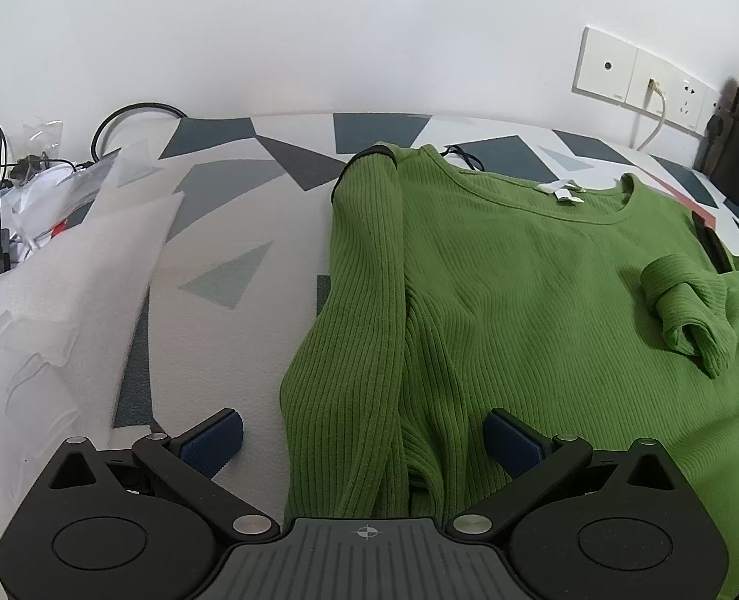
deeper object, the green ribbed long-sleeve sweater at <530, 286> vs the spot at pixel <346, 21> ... the spot at pixel <346, 21>
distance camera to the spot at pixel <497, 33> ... 328 mm
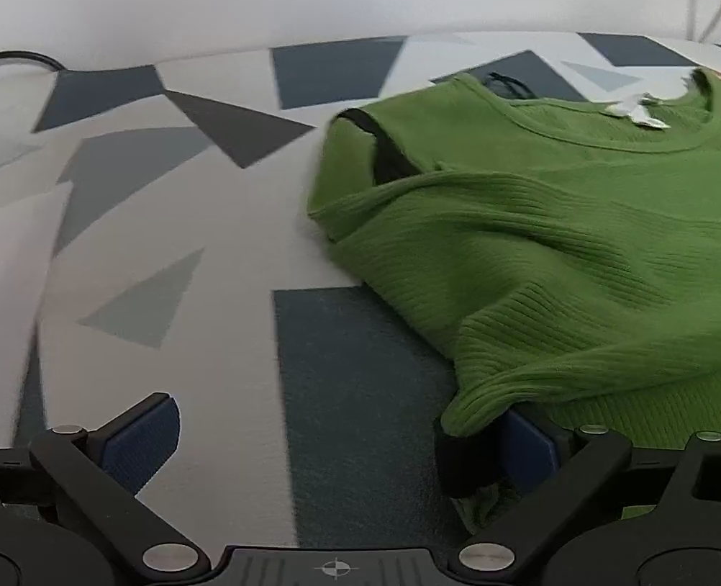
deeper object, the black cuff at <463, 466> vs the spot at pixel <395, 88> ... the spot at pixel <395, 88>
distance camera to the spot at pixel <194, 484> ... 158 mm
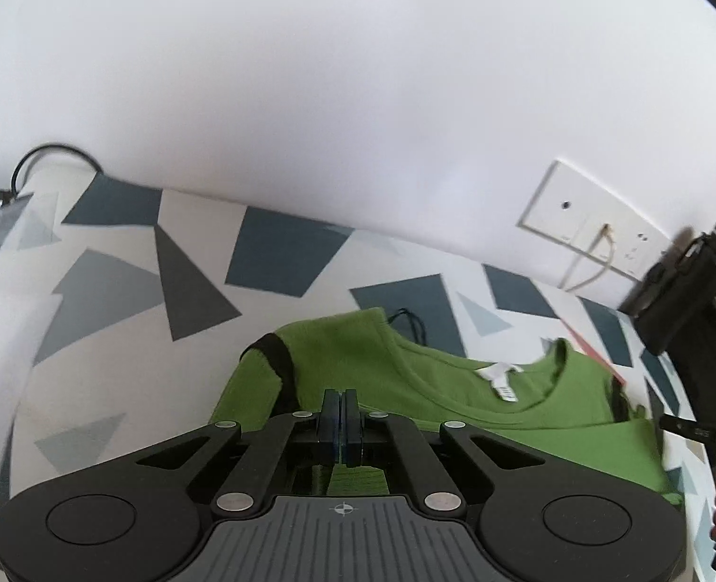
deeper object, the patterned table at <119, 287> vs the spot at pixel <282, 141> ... the spot at pixel <282, 141>
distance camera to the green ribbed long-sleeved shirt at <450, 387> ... 253 mm
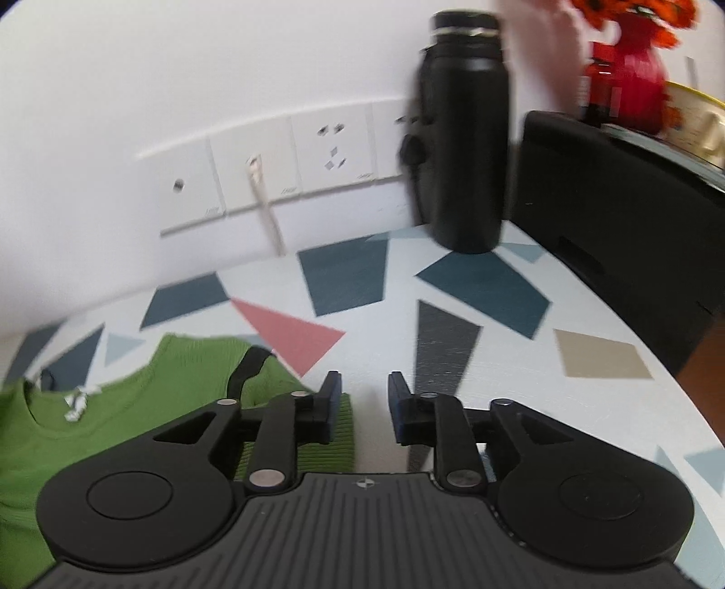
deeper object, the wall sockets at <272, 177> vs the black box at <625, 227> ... the wall sockets
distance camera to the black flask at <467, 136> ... 268 mm
